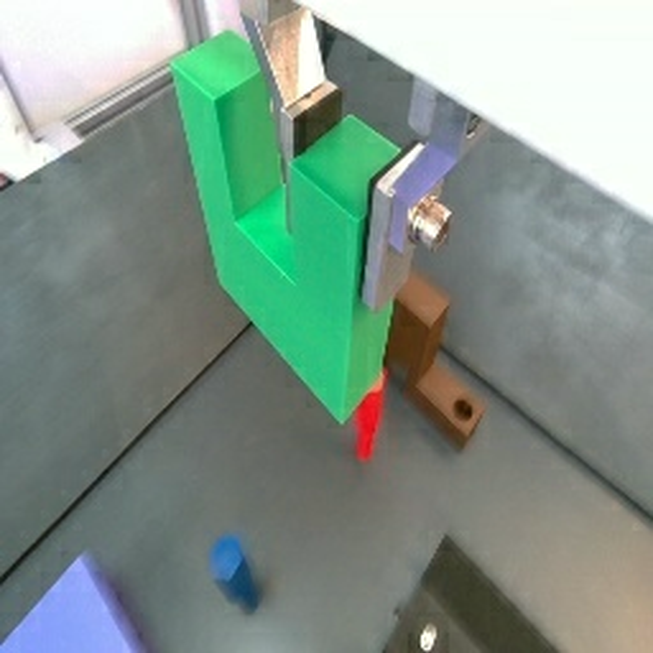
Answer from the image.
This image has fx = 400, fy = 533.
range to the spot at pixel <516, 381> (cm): 41.5
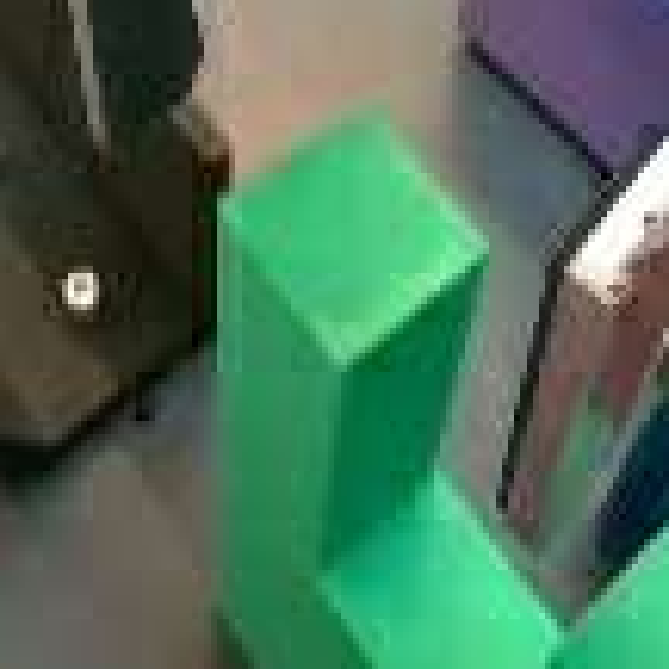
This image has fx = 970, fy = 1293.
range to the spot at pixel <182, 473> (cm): 24.1
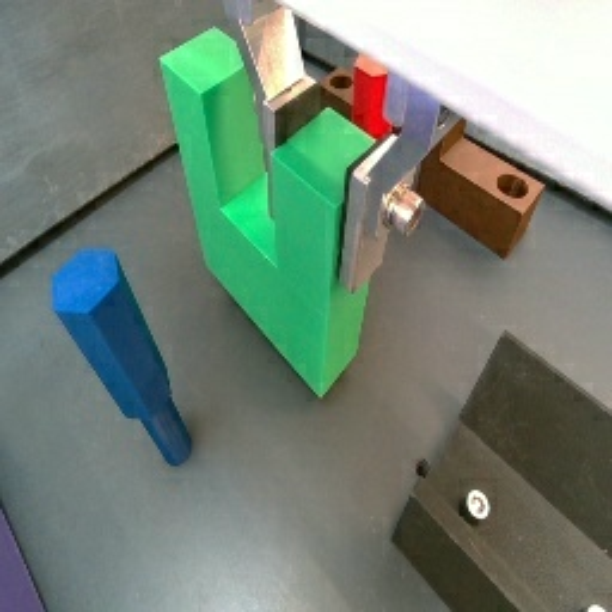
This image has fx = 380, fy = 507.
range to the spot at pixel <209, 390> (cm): 21.2
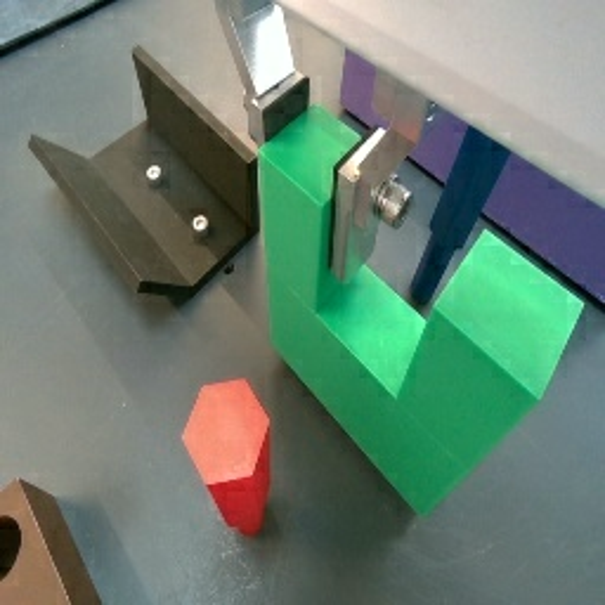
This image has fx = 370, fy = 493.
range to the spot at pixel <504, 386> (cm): 9.9
